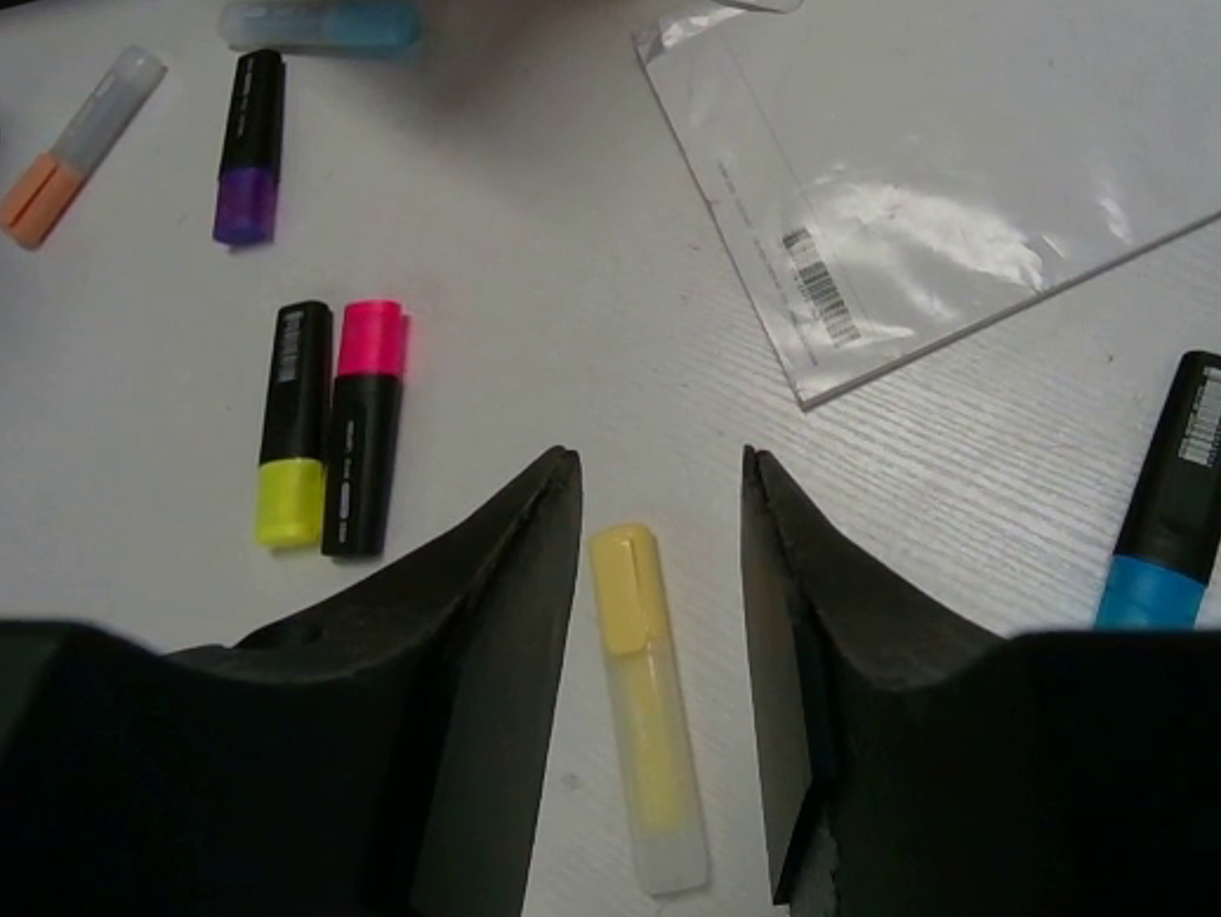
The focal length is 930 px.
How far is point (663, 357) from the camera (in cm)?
35.9
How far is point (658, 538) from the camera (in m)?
0.34
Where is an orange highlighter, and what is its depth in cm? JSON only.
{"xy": [34, 203], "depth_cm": 46.4}
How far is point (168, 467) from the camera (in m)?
0.41
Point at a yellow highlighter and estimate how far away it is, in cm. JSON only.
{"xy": [663, 805], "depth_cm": 29.7}
